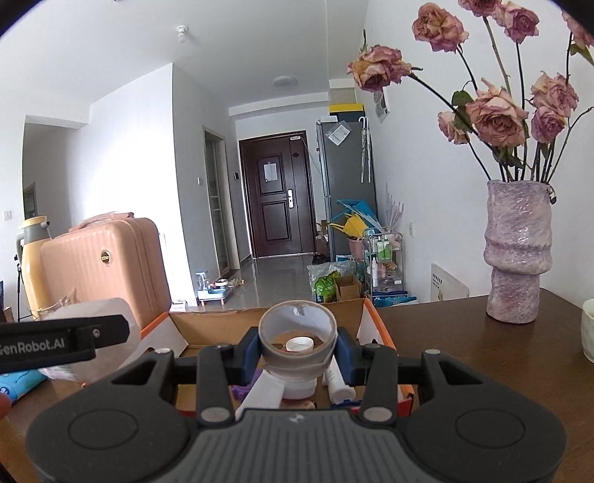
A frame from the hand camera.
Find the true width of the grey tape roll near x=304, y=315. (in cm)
3.6 cm
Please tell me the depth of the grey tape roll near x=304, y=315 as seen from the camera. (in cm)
15.1 cm
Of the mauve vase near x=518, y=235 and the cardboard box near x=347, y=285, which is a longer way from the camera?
the cardboard box
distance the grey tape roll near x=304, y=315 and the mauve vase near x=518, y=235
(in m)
0.390 m
